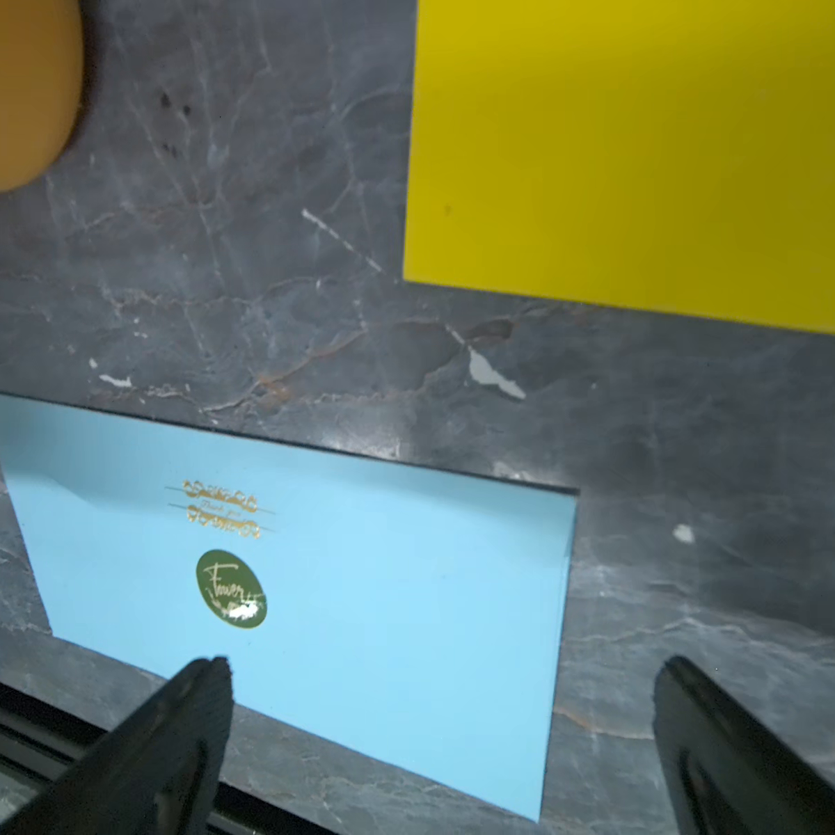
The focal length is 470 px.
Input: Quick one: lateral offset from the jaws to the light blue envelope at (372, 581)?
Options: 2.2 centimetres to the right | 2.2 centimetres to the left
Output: 2.2 centimetres to the left
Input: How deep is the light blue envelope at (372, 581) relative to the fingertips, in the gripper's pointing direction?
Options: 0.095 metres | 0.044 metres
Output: 0.044 metres
